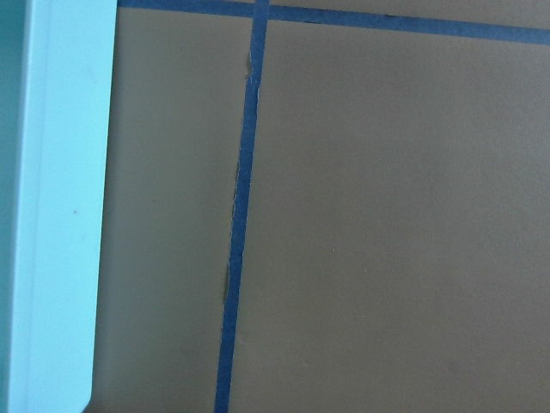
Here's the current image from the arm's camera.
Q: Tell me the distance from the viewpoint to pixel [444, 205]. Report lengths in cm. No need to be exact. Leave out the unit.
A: 29
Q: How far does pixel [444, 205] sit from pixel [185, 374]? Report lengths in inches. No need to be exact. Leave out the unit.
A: 9
